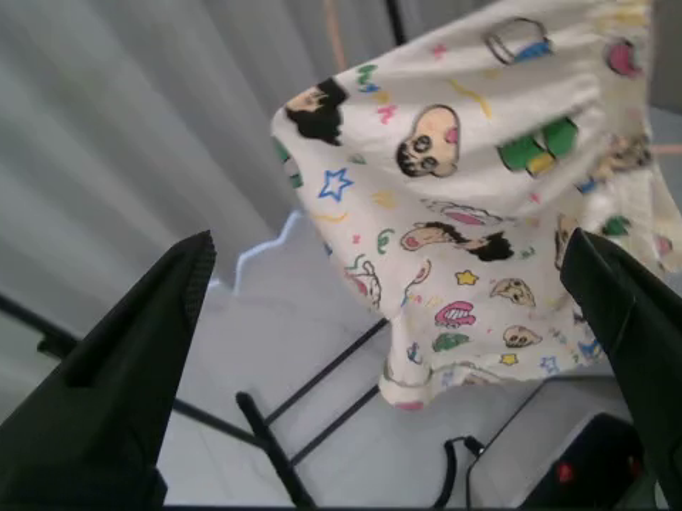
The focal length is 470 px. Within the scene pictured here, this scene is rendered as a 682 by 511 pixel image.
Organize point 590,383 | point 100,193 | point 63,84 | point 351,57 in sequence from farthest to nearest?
1. point 351,57
2. point 100,193
3. point 63,84
4. point 590,383

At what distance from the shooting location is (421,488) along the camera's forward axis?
107.0 cm

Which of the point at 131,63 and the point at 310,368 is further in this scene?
the point at 310,368

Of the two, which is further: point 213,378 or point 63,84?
point 213,378

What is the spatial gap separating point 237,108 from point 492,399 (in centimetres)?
103.1

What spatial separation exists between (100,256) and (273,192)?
1.841 ft

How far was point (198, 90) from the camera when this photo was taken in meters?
1.22

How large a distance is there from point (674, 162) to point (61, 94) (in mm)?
1639

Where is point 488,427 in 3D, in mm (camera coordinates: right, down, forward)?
(358, 419, 1100)

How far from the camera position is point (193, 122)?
4.111ft

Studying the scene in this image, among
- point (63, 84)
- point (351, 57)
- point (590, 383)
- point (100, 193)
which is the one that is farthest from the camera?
point (351, 57)

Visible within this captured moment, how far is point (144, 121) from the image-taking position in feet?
3.90

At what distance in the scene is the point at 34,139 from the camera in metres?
1.07

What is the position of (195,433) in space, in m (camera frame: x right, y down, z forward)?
(-0.422, 0.522, 1.347)

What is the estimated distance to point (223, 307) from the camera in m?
1.58

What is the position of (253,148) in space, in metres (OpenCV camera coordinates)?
(-0.264, -0.327, 1.417)

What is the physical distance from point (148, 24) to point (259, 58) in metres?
0.29

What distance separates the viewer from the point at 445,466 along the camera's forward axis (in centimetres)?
108.3

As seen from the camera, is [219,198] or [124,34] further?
[219,198]

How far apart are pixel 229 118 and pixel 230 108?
3.4cm

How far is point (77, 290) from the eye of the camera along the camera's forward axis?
1.36 m

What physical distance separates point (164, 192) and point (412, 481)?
1.02 m

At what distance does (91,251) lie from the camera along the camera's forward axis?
4.273 feet
